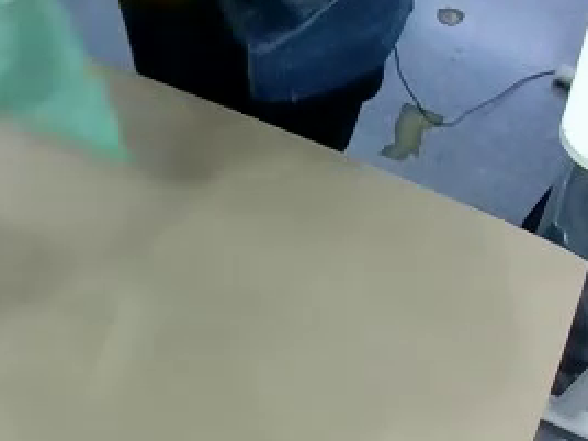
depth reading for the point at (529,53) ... 226 cm.
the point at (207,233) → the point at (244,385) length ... 17 cm.
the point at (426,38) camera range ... 226 cm.
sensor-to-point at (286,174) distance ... 86 cm.
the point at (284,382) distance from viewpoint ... 73 cm.
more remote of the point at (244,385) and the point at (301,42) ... The point at (301,42).
